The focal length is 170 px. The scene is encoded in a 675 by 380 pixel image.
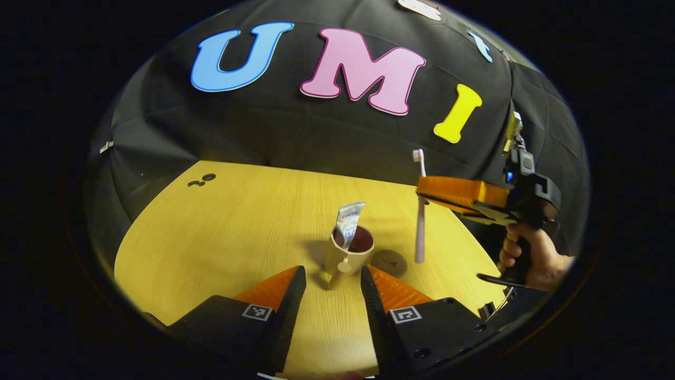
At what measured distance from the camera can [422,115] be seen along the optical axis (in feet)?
1.60

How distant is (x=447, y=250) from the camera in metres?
0.43

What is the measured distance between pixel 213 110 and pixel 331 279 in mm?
635

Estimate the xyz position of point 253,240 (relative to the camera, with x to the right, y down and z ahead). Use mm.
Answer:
(-188, 118, 335)

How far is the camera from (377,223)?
481 millimetres

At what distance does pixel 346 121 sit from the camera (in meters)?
0.50

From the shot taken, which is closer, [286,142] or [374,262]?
[374,262]

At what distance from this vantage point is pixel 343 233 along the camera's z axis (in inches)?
10.08

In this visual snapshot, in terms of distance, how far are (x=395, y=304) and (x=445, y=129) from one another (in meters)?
0.69

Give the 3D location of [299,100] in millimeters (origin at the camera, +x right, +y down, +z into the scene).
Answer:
(-112, -322, 426)

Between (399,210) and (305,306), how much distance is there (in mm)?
459

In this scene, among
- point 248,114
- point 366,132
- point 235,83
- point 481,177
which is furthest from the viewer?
point 481,177

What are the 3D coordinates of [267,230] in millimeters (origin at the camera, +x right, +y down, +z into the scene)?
(-165, 99, 371)

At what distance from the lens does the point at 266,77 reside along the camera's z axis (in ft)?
1.13

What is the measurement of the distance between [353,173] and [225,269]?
57.3cm

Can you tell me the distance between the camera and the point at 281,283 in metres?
0.11

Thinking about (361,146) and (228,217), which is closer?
(228,217)

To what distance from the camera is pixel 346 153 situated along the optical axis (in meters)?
0.60

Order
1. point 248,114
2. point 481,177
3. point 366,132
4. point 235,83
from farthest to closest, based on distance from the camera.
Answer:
point 481,177, point 366,132, point 248,114, point 235,83

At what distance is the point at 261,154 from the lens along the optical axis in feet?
1.87

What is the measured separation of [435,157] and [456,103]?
28.4 centimetres
